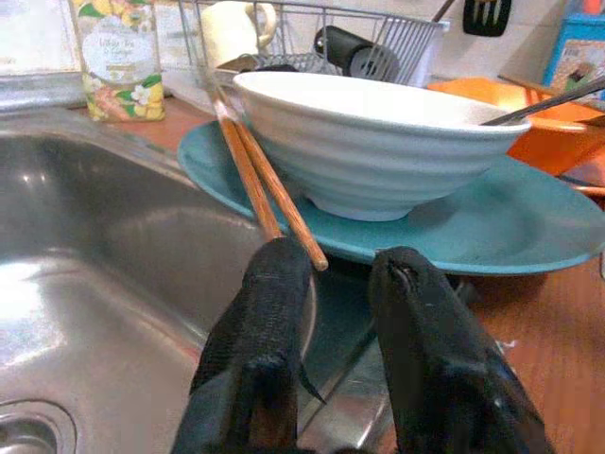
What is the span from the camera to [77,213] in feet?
1.219

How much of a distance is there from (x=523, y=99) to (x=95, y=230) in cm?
47.3

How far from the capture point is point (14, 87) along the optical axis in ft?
1.321

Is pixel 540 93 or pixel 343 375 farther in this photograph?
pixel 540 93

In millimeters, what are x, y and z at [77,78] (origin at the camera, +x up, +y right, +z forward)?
(178, -270, 450)

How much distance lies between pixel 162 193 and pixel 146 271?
9.2 centimetres

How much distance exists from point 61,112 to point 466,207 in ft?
1.299

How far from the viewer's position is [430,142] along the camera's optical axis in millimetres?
156

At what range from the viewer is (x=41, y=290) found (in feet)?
1.238

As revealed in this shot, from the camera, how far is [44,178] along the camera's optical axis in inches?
14.00

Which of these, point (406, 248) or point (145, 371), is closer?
point (406, 248)

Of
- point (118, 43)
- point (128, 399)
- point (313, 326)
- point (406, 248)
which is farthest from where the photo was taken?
point (118, 43)

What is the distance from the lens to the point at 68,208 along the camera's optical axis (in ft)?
1.216

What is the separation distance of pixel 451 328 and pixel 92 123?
1.312ft

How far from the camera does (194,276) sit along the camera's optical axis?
310 millimetres

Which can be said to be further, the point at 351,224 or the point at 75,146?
the point at 75,146

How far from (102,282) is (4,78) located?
0.805 feet

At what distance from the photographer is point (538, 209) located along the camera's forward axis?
0.742 feet

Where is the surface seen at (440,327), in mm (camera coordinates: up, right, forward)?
(-18, 24, 68)

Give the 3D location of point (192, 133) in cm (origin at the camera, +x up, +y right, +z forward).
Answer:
(5.7, -6.9, 23.1)

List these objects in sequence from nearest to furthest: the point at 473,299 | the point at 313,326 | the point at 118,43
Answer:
the point at 313,326 → the point at 473,299 → the point at 118,43

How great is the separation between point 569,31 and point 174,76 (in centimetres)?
54.4

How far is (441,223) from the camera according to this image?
0.753 ft
